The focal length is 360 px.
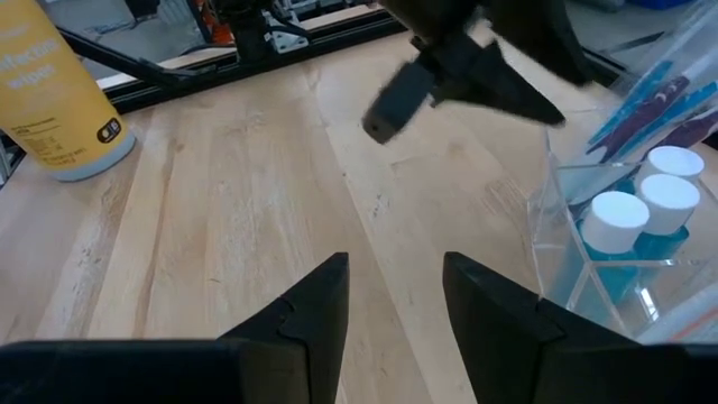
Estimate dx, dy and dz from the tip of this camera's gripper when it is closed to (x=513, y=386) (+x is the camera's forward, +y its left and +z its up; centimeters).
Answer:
(-4.2, -1.8, -1.6)

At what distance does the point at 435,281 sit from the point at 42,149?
0.46 metres

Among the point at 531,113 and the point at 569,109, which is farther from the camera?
the point at 569,109

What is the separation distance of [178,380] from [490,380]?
6.4 centimetres

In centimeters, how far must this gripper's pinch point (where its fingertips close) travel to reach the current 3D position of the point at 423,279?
16.5

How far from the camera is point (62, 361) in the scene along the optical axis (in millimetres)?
35

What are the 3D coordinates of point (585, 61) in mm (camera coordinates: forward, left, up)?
(216, -135, 85)

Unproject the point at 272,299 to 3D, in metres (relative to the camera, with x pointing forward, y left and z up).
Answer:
(0.278, 0.068, -0.074)

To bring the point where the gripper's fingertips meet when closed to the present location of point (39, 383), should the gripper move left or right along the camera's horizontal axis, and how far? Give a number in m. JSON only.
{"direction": "left", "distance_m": 0.042}

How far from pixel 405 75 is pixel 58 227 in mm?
414

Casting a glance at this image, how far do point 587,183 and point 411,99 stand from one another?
0.13 m

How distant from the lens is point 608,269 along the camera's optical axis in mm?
178

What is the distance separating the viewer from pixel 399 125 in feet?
0.60

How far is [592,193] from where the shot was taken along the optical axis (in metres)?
0.22

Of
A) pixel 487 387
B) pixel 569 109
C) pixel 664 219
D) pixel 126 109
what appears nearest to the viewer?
pixel 487 387

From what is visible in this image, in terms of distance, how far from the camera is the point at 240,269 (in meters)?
0.30

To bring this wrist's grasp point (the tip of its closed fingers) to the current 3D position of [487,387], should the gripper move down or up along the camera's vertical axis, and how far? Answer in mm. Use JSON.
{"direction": "down", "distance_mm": 21}

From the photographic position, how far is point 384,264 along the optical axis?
0.28 metres

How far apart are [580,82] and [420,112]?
0.21 metres

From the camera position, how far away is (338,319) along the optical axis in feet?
0.27

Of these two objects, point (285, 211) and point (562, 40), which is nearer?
point (562, 40)

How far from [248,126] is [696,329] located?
45.2 centimetres

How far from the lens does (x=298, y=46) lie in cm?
56.7

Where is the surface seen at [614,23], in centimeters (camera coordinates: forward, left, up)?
(224.2, -158.6, 112.7)

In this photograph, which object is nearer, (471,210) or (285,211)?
(471,210)

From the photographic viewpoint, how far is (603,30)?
2198 millimetres

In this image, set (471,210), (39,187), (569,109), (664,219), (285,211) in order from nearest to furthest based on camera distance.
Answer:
(664,219) < (471,210) < (285,211) < (569,109) < (39,187)
